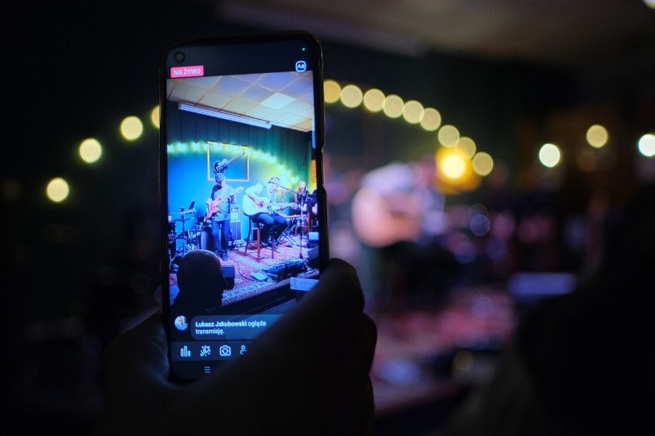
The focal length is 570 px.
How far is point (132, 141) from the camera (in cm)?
32.4
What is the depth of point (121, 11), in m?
0.322
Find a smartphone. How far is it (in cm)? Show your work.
Pixel: (239, 191)
Opposite edges: (208, 373), (254, 38)
Span in the image = √((254 − 208)² + (373 − 38)²) = 338 px
Actual span ≈ 15.8 cm
Distance = focal length × actual span ÷ span in the image = 570 × 15.8 ÷ 338 = 26.6 cm
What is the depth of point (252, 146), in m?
0.262
